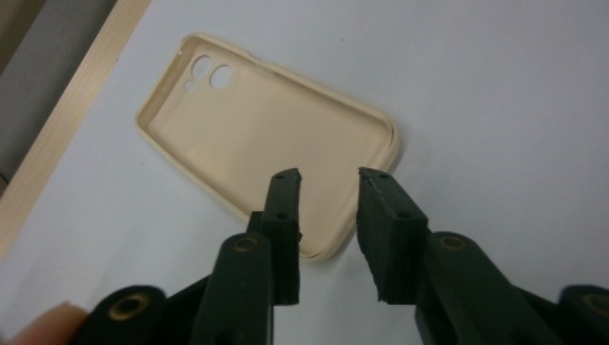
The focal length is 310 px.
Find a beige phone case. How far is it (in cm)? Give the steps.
Location: (242, 121)
Endpoints: (225, 203), (303, 77)
Span in pixels = √((303 - 225)² + (203 - 77)²) = 148 px
True span ≈ 8.3 cm
Distance = focal length × true span / span in pixels = 310 × 8.3 / 148 = 17.4 cm
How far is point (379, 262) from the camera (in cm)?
8.5
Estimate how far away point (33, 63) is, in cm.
178.7
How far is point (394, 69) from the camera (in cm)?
16.1
